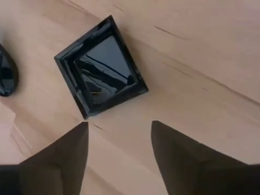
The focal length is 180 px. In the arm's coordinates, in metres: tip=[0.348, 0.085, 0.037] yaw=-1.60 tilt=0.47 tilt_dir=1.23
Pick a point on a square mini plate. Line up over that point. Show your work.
Square mini plate: pixel (102, 66)
Spot straight below the gripper: (141, 108)
Error right in the picture ≈ -0.033 m
Error up in the picture ≈ 0.035 m
Picture right, in the arm's axes = (cos(yaw), sin(yaw)) = (cos(-1.60), sin(-1.60)) = (-0.029, -1.000)
Picture up, in the arm's axes = (-sin(yaw), cos(yaw)) = (1.000, -0.029)
Move = error right * picture right + error up * picture up = -0.033 * (-0.029, -1.000) + 0.035 * (1.000, -0.029) = (0.036, 0.032) m
New position = tip + move = (0.348, 0.085) + (0.036, 0.032) = (0.384, 0.117) m
Length of the move = sqrt(0.036^2 + 0.032^2) = 0.048 m
Lined up before moving (within 0.02 m)? 0.048 >= 0.02, so no
